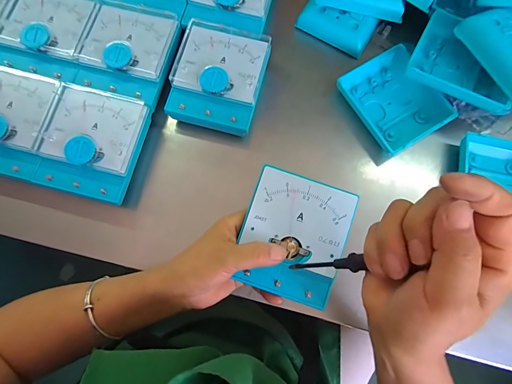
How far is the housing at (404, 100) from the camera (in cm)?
36.7
